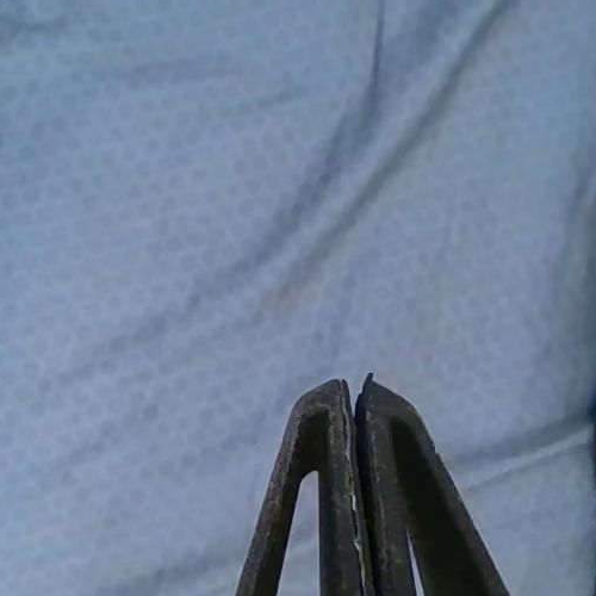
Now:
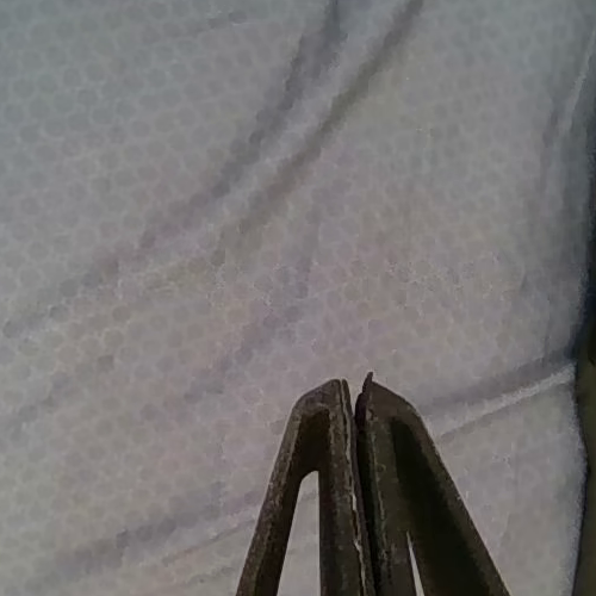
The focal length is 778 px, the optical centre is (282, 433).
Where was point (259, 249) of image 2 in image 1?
[296, 312]
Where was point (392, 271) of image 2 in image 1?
[420, 334]
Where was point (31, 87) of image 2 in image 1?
[94, 163]
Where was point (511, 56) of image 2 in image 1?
[539, 137]
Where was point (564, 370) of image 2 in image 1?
[583, 430]
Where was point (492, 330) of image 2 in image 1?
[515, 391]
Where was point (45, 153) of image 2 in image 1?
[104, 221]
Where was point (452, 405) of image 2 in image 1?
[475, 462]
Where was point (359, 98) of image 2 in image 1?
[393, 175]
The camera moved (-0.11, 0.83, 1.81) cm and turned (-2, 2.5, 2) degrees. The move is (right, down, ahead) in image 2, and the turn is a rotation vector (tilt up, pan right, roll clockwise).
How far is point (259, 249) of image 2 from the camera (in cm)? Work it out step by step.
In image 1: (296, 312)
Lens distortion: small
Corrected for the turn = (296, 312) rotated by (2, -2.5, -2) degrees = (257, 284)
Disparity in y = 284 - 249 = 35 px
Pixels from centre = 284 - 433 = -149 px
Depth = (focal length * move down - pixels from centre * move ahead) / disparity = (778 * 0.83 - (-149) * 1.81) / 35 = (645.74 - (-269.69)) / 35 = 915.43 / 35 = 26.2 cm
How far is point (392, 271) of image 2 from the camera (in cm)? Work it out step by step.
In image 1: (420, 334)
Lens distortion: small
Corrected for the turn = (420, 334) rotated by (2, -2.5, -2) degrees = (382, 303)
Disparity in y = 303 - 271 = 32 px
Pixels from centre = 303 - 433 = -130 px
Depth = (focal length * move down - pixels from centre * move ahead) / disparity = (778 * 0.83 - (-130) * 1.81) / 32 = (645.74 - (-235.3)) / 32 = 881.04 / 32 = 27.5 cm
